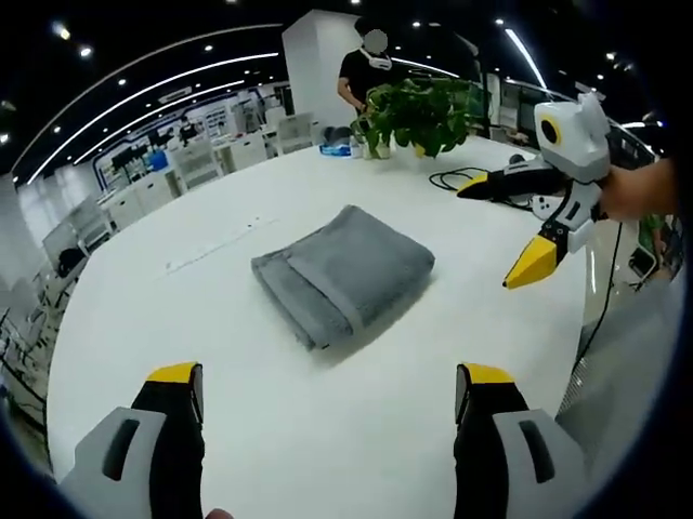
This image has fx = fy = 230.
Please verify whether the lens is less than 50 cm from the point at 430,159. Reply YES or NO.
NO
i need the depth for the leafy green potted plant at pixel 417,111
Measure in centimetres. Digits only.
49.7
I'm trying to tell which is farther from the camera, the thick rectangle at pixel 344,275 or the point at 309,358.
thick rectangle at pixel 344,275
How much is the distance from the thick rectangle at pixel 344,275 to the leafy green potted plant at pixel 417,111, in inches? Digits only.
20.7
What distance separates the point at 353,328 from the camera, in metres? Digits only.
0.222
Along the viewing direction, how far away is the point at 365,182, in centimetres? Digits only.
58.5
